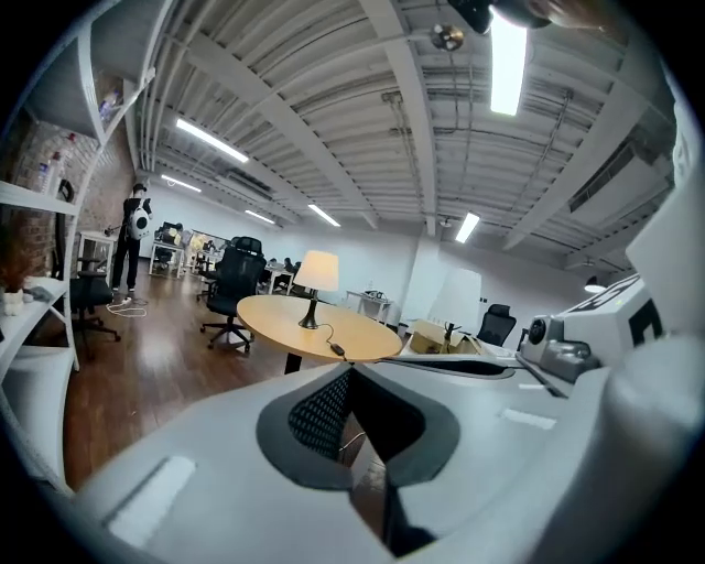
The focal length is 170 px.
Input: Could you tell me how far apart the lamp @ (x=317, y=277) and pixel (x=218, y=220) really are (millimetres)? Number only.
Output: 5711
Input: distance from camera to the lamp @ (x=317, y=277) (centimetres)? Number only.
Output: 70.7
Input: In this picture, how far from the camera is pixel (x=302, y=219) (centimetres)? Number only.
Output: 596.7
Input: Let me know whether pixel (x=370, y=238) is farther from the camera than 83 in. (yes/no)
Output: yes
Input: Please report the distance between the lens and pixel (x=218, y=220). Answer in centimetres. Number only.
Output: 427.1
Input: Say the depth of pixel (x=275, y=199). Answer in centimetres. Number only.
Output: 474.3
